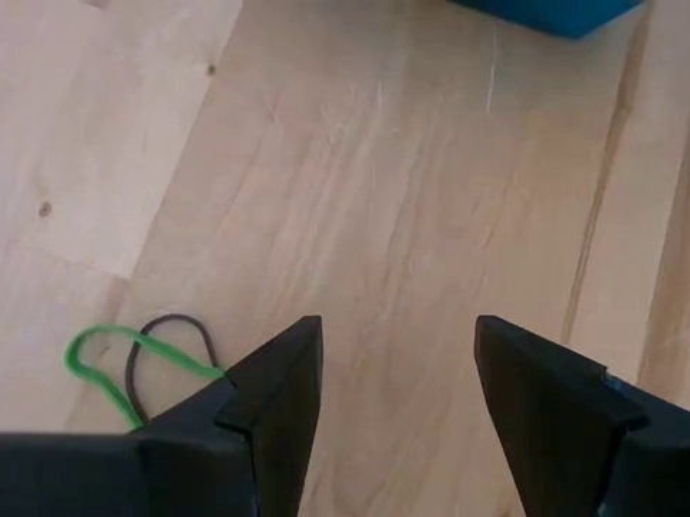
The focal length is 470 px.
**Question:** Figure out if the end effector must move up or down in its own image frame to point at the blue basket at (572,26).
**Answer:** up

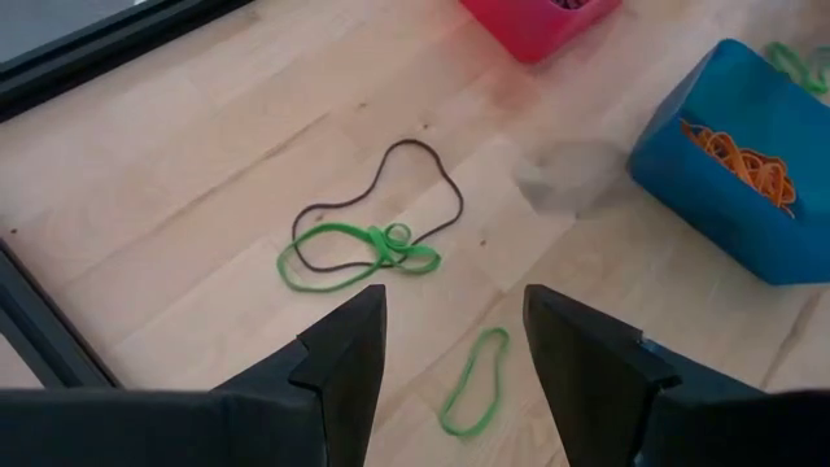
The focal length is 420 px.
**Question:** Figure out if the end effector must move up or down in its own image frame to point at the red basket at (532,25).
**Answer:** up

